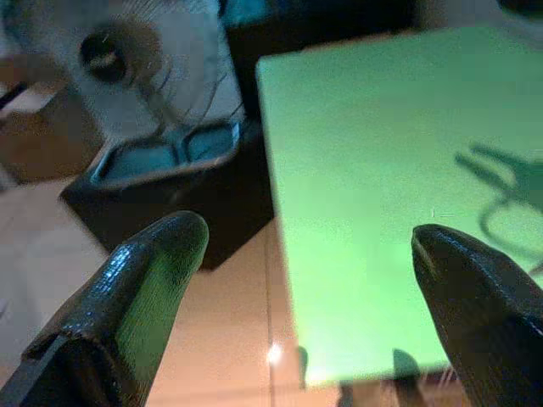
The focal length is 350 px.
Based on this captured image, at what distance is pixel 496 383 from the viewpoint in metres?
0.065

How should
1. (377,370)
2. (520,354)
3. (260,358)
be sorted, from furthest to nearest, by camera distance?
(260,358)
(377,370)
(520,354)

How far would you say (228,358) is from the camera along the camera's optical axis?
0.818 m

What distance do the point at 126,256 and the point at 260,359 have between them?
0.814 meters

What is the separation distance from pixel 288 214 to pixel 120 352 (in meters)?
0.306

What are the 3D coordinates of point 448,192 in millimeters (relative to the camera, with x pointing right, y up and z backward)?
(179, 11, -357)

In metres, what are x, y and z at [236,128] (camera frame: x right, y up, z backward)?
(-0.106, 0.201, -0.941)

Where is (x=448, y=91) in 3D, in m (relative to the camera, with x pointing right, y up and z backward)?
(0.253, 0.163, -0.504)

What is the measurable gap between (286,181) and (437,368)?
0.768 ft

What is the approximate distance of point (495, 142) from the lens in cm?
40.4

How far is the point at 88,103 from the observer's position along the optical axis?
2.609 ft

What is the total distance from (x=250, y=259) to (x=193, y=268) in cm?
91.7

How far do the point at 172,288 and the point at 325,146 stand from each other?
38.3 centimetres

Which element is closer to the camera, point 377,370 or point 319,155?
point 377,370

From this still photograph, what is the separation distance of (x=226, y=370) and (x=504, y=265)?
2.739 feet

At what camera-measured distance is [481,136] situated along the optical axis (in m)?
0.416

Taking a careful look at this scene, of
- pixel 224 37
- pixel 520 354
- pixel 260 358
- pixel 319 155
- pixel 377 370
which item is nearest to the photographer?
pixel 520 354

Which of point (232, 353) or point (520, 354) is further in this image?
point (232, 353)

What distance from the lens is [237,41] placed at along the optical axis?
932 millimetres

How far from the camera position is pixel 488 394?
67 millimetres

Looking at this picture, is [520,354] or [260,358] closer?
[520,354]

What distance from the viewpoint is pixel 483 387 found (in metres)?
0.069

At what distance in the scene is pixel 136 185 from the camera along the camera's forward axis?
0.852 m
